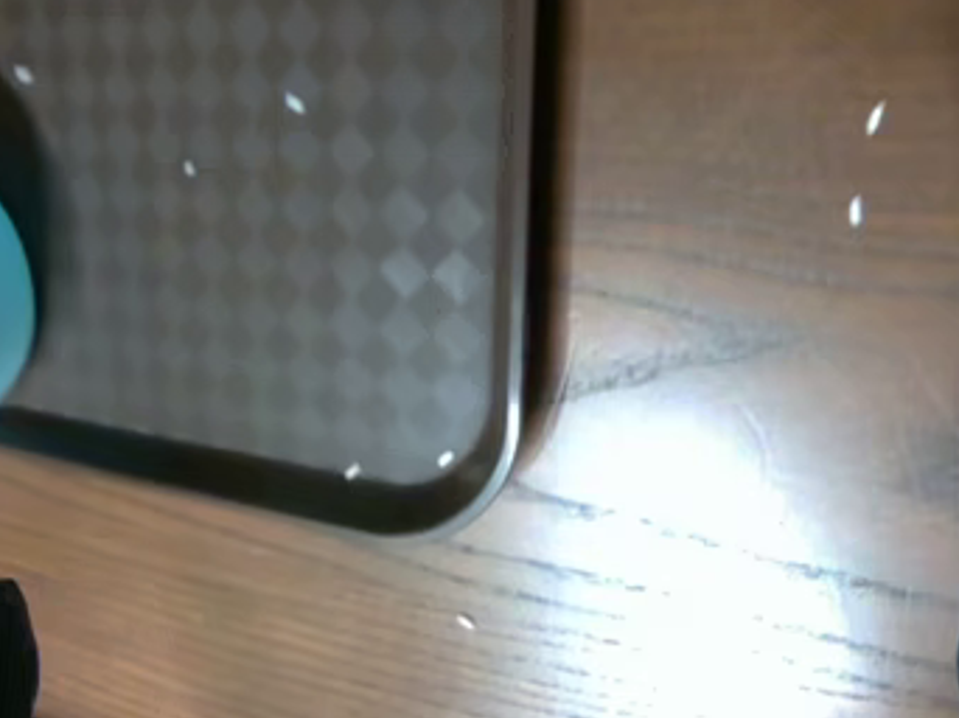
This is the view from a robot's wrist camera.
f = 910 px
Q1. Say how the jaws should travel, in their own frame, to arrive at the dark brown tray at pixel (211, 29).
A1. 9.2 cm left / 3.7 cm up / 22.0 cm forward

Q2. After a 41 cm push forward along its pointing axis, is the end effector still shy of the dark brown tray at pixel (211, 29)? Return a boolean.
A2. false

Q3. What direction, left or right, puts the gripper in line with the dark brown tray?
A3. left

